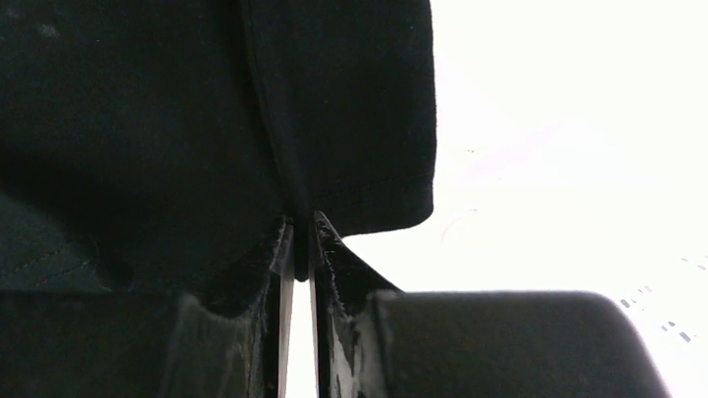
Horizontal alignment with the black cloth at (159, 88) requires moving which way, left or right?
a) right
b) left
b
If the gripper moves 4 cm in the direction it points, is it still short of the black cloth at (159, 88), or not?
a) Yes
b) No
b
